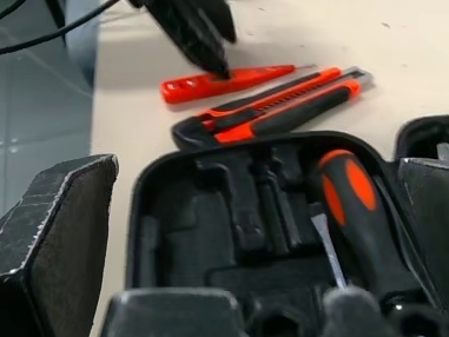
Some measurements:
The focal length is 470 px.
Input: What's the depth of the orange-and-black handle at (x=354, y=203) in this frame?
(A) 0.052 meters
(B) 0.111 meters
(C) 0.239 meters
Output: C
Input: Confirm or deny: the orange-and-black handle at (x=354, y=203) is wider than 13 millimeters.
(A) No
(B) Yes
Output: B
